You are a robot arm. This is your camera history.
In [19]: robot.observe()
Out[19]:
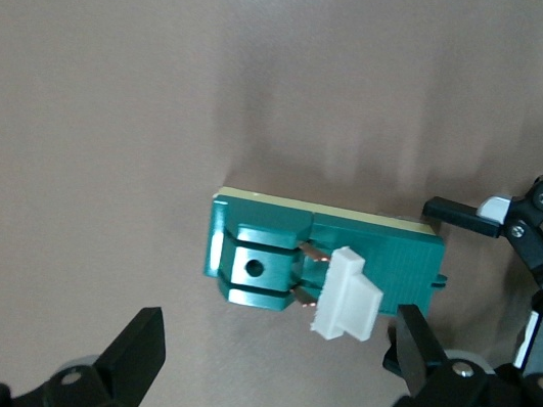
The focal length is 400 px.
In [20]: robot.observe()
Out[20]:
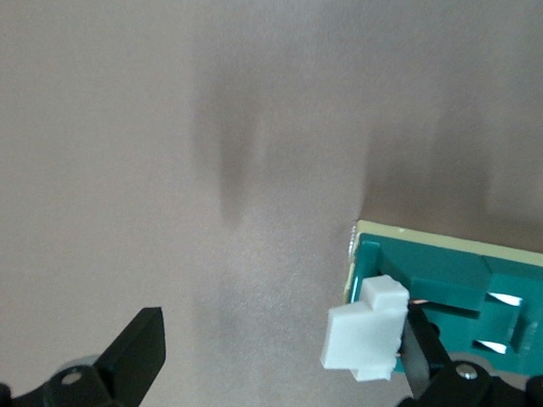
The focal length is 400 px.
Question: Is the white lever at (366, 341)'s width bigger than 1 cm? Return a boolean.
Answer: true

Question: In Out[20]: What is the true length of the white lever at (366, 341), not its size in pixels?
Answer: 3.8 cm

